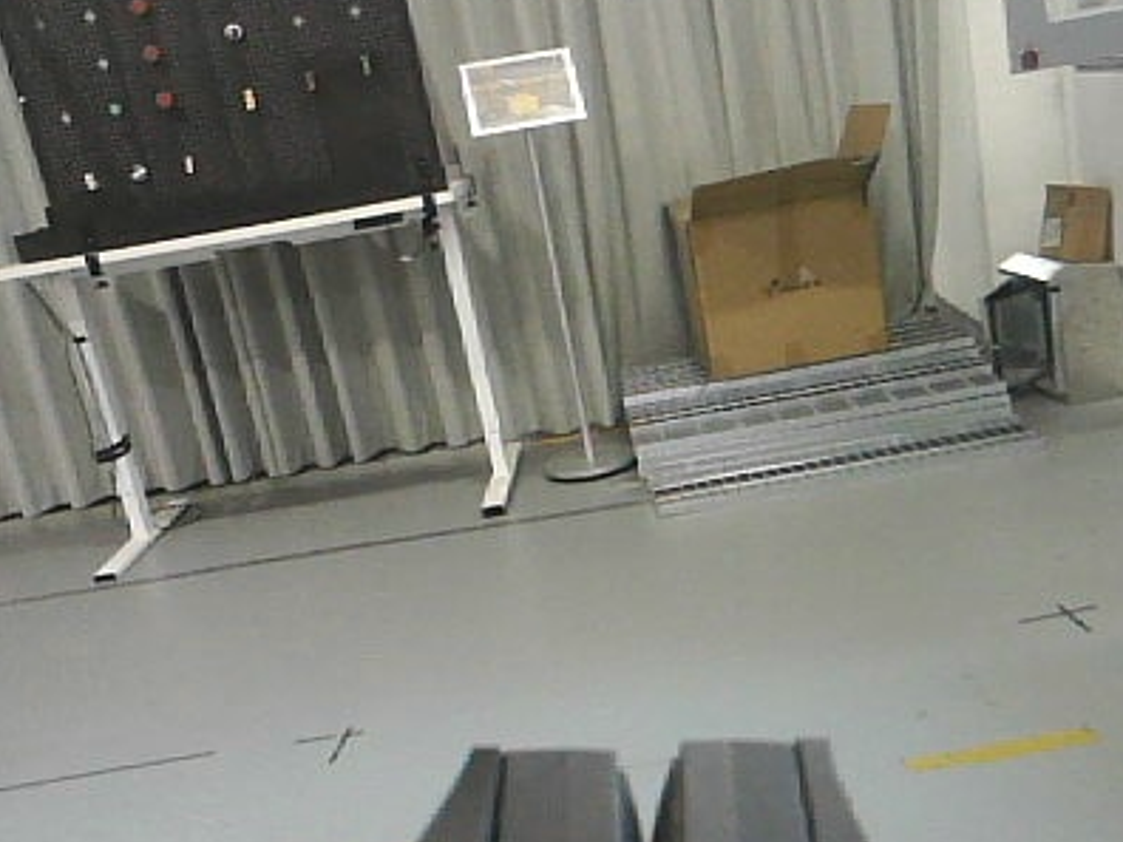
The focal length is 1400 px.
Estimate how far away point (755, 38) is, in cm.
414.0
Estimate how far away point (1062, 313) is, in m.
3.718
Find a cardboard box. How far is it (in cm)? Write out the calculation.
Pixel: (781, 242)
Edge pixels: (782, 168), (817, 361)
Span in pixels = √((817 − 782)² + (361 − 168)²) = 196 px
Real span ≈ 53.2 cm
Depth = focal length × real span / span in pixels = 1400 × 53.2 / 196 = 380.0 cm
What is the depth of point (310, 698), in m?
2.692
